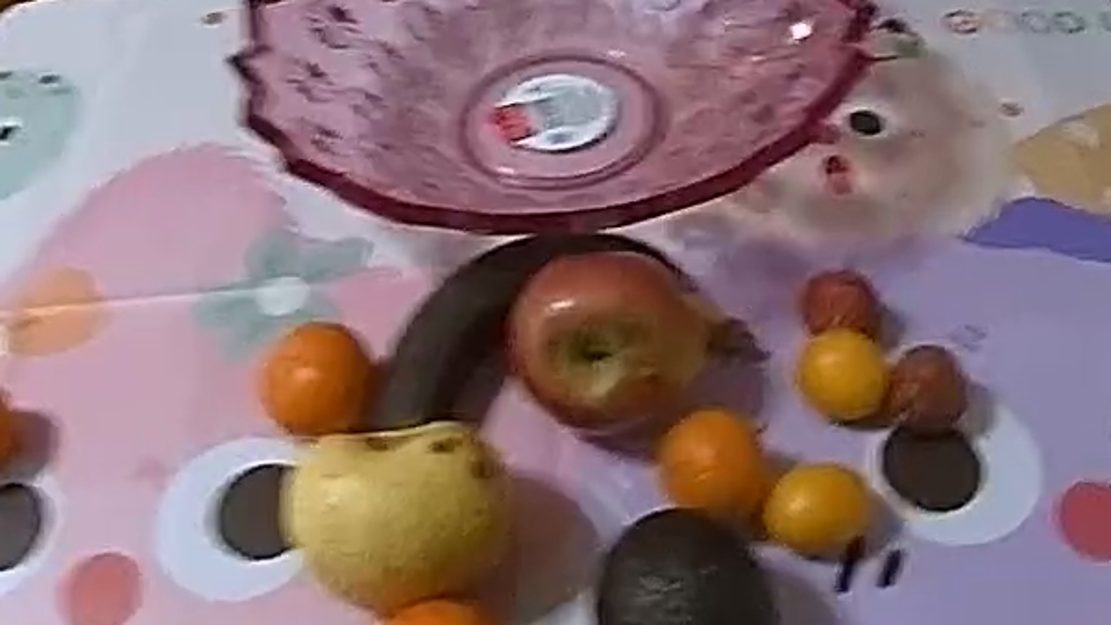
Would the apple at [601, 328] turn out narrow enough for fingers spreading to 10 cm? Write 1 for yes and 0 for no.
=> 1
What is the depth of the apple relative to the pink bowl at [581, 45], as seen from the camera: closer or farther?
=> closer
Would carrying the pink bowl at [581, 45] to the pear move it farther from the camera or closer to the camera?
=> closer
which way does the pear need to move to get to the pink bowl at [581, 45]? left or right?
=> right
The apple doesn't move. Which direction in the frame, up or down, does the pear have to travel to reach it?
=> up
Looking at this image, is the pear too wide for a gripper whose fingers open to 4.5 cm? Write 1 for yes and 0 for no.
=> 1
